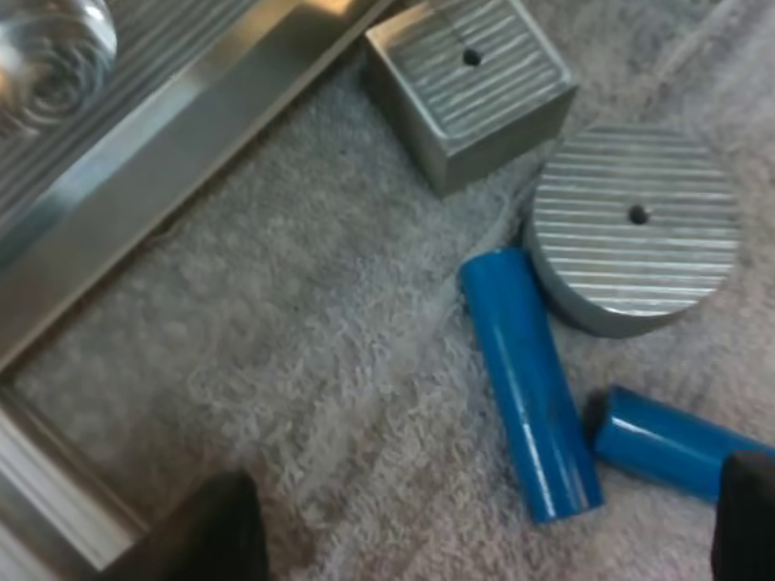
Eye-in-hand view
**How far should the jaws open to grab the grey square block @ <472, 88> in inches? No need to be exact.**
2 inches

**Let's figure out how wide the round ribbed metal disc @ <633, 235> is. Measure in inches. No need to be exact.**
2 inches

